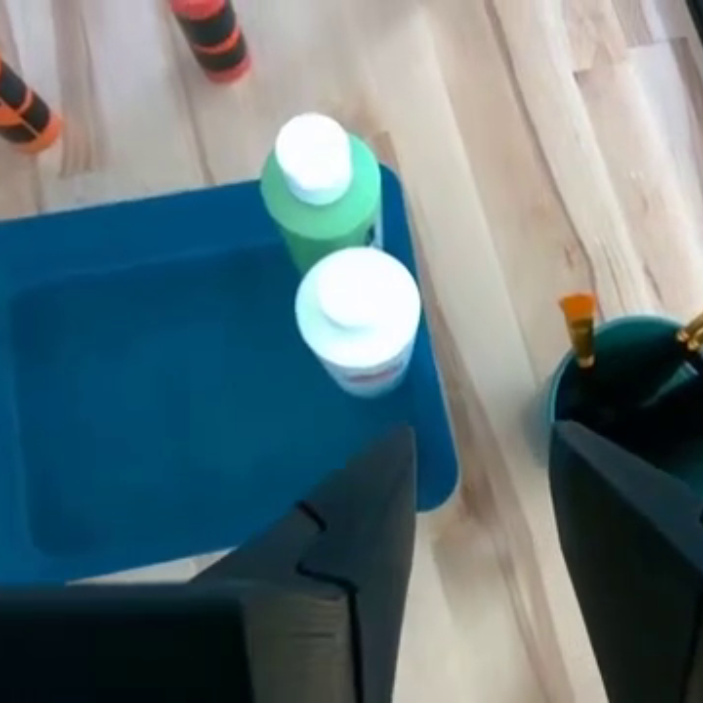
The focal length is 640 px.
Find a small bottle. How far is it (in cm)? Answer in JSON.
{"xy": [319, 174], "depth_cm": 23.5}
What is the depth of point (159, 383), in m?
0.379
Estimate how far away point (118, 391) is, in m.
0.376
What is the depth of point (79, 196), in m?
0.395
